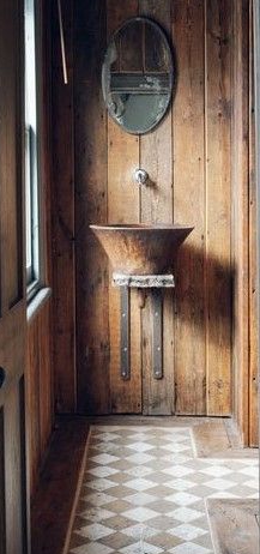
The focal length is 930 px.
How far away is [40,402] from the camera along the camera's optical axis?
174 inches

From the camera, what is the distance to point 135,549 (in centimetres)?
329

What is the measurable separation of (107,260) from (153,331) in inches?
18.8

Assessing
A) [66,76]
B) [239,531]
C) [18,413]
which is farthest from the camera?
[66,76]

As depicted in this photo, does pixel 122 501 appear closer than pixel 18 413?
No

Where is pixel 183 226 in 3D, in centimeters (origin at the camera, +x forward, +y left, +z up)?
(511, -30, 28)

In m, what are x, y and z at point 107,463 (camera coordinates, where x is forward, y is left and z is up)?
(4.38, 0.11, -0.87)

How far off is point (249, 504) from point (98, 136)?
234 cm

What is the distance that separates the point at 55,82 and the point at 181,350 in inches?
65.2

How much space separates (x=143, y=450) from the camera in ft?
15.1

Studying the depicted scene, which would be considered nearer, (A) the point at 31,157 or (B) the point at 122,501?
(B) the point at 122,501

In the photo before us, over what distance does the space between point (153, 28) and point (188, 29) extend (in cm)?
19

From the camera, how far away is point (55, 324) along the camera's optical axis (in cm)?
526

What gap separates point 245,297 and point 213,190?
2.68 feet

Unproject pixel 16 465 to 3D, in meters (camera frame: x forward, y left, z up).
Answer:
(2.40, 0.29, -0.49)

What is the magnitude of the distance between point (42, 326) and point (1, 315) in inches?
94.7

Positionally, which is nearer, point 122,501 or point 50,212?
point 122,501

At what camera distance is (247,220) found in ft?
15.1

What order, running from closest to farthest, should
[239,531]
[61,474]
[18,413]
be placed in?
[18,413], [239,531], [61,474]

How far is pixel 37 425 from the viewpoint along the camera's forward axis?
4260mm

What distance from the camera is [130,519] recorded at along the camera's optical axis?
361 centimetres

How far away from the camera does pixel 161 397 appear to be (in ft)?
17.4

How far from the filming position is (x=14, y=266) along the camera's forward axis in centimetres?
244
